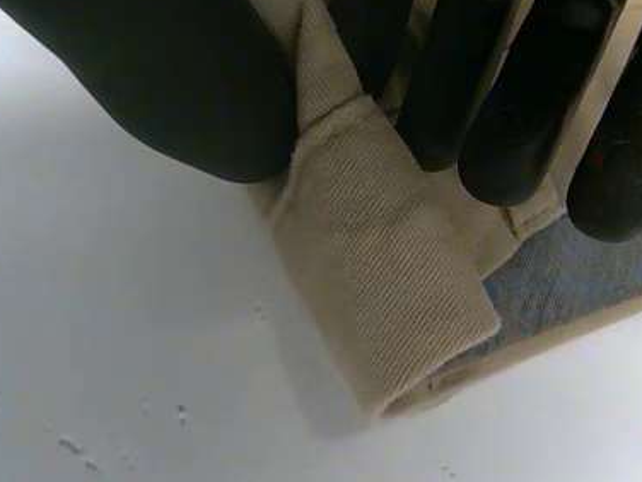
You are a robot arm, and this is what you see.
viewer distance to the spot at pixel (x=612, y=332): 15.2cm.
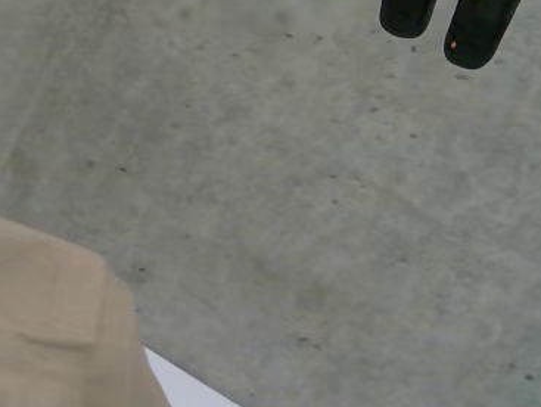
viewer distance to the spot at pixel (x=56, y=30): 63.7cm.
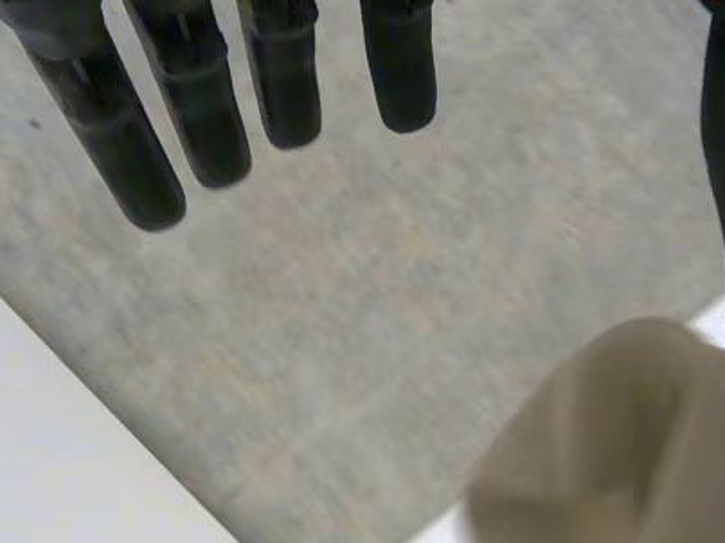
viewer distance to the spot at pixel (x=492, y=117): 55.5cm.
